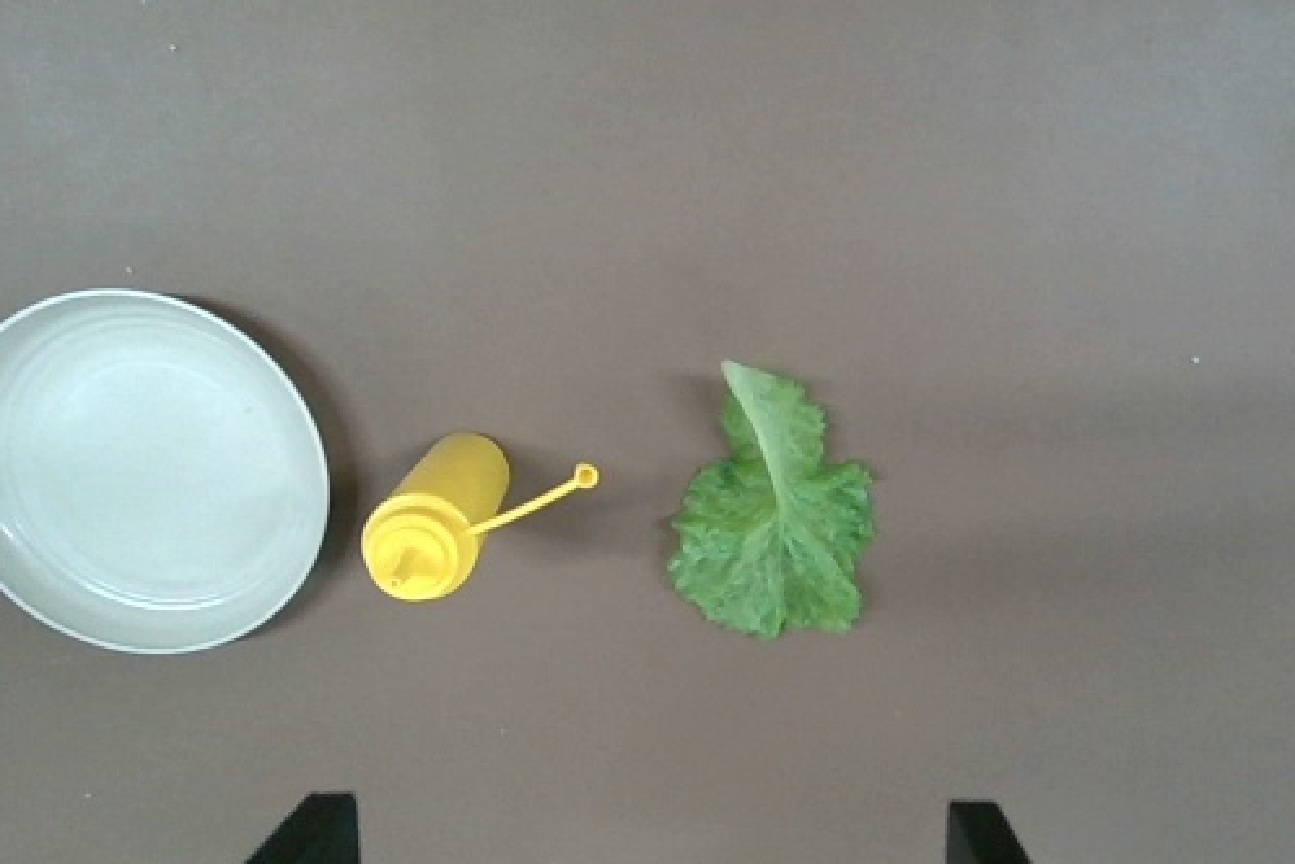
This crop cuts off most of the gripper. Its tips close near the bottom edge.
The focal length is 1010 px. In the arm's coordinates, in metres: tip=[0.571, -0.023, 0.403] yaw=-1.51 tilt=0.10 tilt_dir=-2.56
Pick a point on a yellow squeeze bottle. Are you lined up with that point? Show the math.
Yellow squeeze bottle: at (424, 533)
Where the gripper would land: (663, 418)
Offset right in the picture ≈ -0.098 m
Offset up in the picture ≈ -0.021 m
Picture right, in the arm's axes = (cos(yaw), sin(yaw)) = (cos(-1.51), sin(-1.51)) = (0.061, -0.998)
Picture up, in the arm's axes = (-sin(yaw), cos(yaw)) = (0.998, 0.061)
Move = offset right · picture right + offset up · picture up = -0.098 · (0.061, -0.998) + (-0.021) · (0.998, 0.061) = (-0.027, 0.097) m
New position = tip + move = (0.571, -0.023) + (-0.027, 0.097) = (0.544, 0.074) m
Distance to move = √((-0.027)² + 0.097²) = 0.101 m
Lined up (within 0.02 m)? 0.101 ≥ 0.02, so no
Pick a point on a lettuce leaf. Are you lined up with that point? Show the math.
Lettuce leaf: at (777, 520)
Where the gripper would land: (663, 418)
Offset right in the picture ≈ 0.061 m
Offset up in the picture ≈ -0.054 m
Picture right, in the arm's axes = (cos(yaw), sin(yaw)) = (cos(-1.51), sin(-1.51)) = (0.061, -0.998)
Picture up, in the arm's axes = (-sin(yaw), cos(yaw)) = (0.998, 0.061)
Move = offset right · picture right + offset up · picture up = 0.061 · (0.061, -0.998) + (-0.054) · (0.998, 0.061) = (-0.050, -0.064) m
New position = tip + move = (0.571, -0.023) + (-0.050, -0.064) = (0.521, -0.087) m
Distance to move = √((-0.050)² + (-0.064)²) = 0.081 m
Lined up (within 0.02 m)? 0.081 ≥ 0.02, so no
